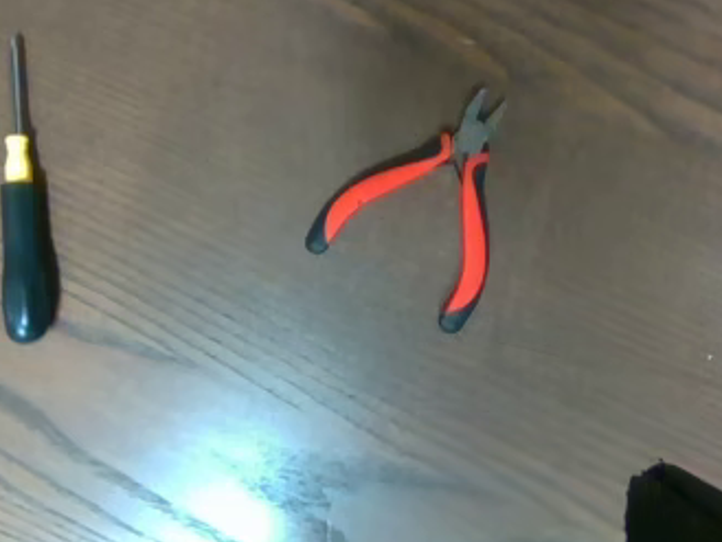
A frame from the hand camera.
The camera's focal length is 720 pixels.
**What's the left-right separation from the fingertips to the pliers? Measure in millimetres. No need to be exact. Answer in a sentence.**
Centering the tool tip on the pliers calls for a sideways translation of 80 mm to the right.

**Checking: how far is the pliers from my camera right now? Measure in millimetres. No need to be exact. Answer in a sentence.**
Measured from the camera, the pliers are 328 mm away.

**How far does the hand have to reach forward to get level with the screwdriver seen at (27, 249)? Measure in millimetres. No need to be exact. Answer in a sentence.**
Counting only the direction the gripper points, the screwdriver is ahead of the jaw tips by 232 mm.

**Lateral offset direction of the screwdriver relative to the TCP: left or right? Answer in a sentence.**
With the gripper as reference, the screwdriver sits to the left.

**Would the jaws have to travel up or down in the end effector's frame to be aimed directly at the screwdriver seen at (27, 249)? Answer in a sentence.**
For pointing at the screwdriver seen at (27, 249), the required vertical shift in the tool frame is down.

